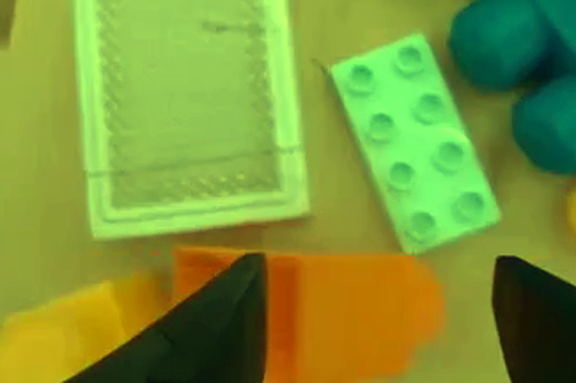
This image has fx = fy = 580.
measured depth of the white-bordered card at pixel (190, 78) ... 17cm.
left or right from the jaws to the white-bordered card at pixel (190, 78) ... Left.
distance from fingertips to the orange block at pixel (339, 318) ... 3cm.
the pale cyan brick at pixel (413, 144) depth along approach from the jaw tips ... 7cm.
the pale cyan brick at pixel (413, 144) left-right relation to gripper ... Right.
